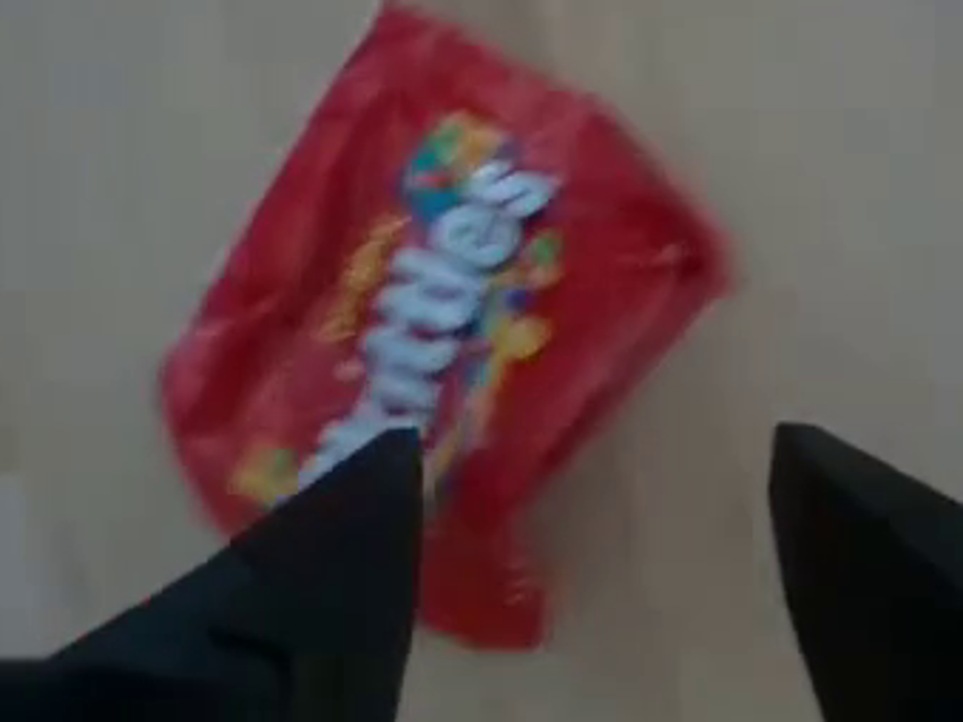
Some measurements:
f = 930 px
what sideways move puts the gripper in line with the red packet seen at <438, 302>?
left: 0.7 in

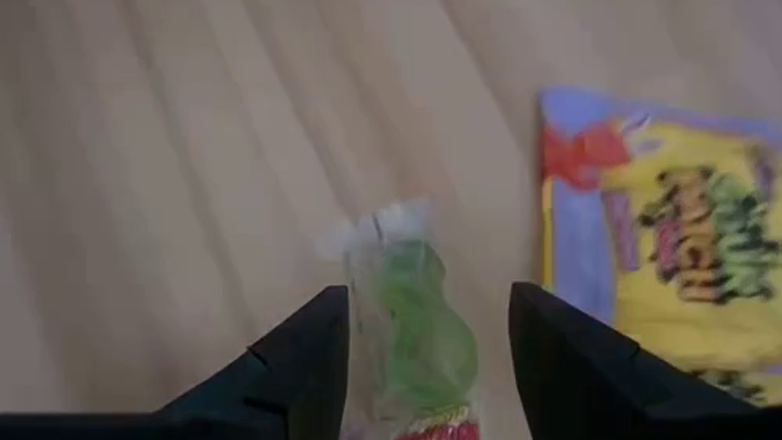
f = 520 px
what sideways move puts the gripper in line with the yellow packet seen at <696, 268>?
right: 3.1 in

